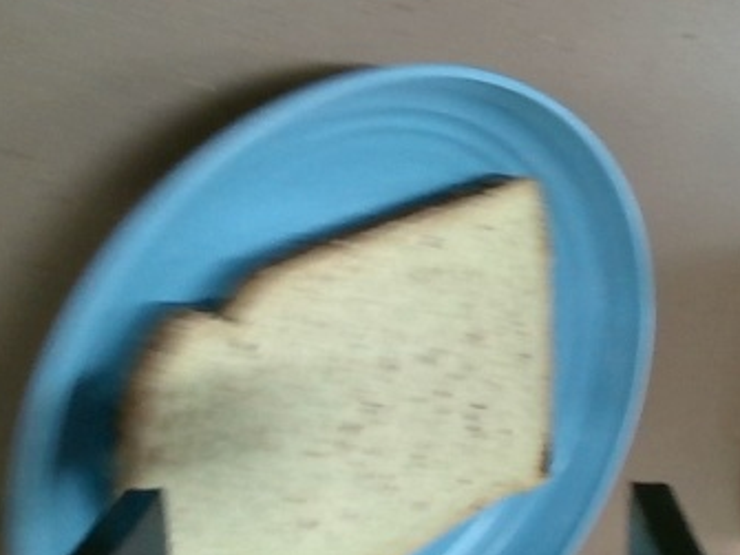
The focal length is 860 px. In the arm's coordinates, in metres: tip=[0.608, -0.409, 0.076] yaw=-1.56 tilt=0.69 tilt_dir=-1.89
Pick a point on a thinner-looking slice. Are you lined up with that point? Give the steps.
Thinner-looking slice: pixel (323, 423)
Spot straight below the gripper: (251, 380)
Error right in the picture ≈ 0.019 m
Error up in the picture ≈ -0.018 m
Picture right, in the arm's axes = (cos(yaw), sin(yaw)) = (cos(-1.56), sin(-1.56)) = (0.011, -1.000)
Picture up, in the arm's axes = (-sin(yaw), cos(yaw)) = (1.000, 0.011)
Move = error right · picture right + error up · picture up = 0.019 · (0.011, -1.000) + (-0.018) · (1.000, 0.011) = (-0.018, -0.019) m
New position = tip + move = (0.608, -0.409) + (-0.018, -0.019) = (0.590, -0.428) m
Length of the move = √((-0.018)² + (-0.019)²) = 0.026 m
Lined up (within 0.02 m)? 0.026 ≥ 0.02, so no
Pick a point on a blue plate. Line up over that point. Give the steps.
Blue plate: pixel (352, 147)
Spot straight below the gripper: (251, 380)
Error right in the picture ≈ 0.039 m
Error up in the picture ≈ 0.053 m
Picture right, in the arm's axes = (cos(yaw), sin(yaw)) = (cos(-1.56), sin(-1.56)) = (0.011, -1.000)
Picture up, in the arm's axes = (-sin(yaw), cos(yaw)) = (1.000, 0.011)
Move = error right · picture right + error up · picture up = 0.039 · (0.011, -1.000) + 0.053 · (1.000, 0.011) = (0.053, -0.038) m
New position = tip + move = (0.608, -0.409) + (0.053, -0.038) = (0.661, -0.447) m
Length of the move = √(0.053² + (-0.038)²) = 0.065 m
Already lined up (within 0.02 m)? 0.065 ≥ 0.02, so no
